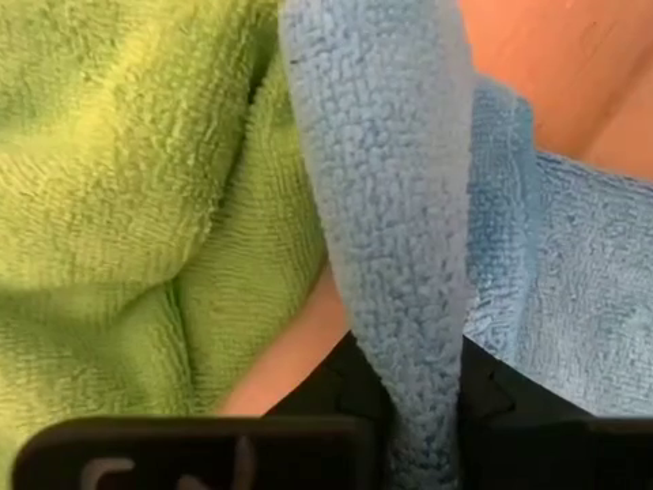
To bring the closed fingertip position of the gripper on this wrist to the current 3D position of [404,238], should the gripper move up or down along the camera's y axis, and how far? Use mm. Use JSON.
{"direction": "up", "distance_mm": 20}

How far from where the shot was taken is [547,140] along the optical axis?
129 millimetres

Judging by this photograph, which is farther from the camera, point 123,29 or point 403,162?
point 123,29

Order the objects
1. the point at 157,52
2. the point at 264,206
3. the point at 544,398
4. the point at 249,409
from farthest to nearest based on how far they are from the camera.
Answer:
1. the point at 249,409
2. the point at 264,206
3. the point at 157,52
4. the point at 544,398

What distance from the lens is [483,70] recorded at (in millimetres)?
130

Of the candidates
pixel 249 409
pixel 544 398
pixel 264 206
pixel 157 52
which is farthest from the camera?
pixel 249 409

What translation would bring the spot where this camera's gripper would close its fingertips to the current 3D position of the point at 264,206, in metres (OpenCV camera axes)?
(-0.034, -0.029, 0.003)

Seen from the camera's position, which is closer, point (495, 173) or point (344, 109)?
point (344, 109)

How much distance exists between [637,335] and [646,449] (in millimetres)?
113

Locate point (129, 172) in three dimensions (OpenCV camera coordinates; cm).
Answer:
(-4.0, -1.5, 9.3)

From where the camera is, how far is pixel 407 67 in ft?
0.237

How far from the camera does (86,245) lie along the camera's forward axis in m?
0.101

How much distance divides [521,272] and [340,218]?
0.226 feet

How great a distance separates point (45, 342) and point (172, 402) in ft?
0.110

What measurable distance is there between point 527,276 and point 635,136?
0.056m

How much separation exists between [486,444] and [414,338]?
0.020 m

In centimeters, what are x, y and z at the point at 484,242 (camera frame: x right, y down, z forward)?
(4.3, -0.1, 11.7)

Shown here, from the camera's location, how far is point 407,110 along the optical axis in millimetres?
72

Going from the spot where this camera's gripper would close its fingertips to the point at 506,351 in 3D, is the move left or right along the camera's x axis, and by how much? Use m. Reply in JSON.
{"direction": "right", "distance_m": 0.032}

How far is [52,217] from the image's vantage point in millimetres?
97

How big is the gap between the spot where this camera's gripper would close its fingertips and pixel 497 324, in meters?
0.030

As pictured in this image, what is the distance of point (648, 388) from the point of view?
123 mm

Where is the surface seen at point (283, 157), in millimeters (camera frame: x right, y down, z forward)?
(-10, -20, 104)

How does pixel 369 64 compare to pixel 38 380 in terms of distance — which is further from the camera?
pixel 38 380

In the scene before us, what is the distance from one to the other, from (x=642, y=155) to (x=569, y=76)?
0.033 metres

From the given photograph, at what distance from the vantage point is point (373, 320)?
7.5cm

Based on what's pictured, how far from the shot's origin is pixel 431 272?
73mm
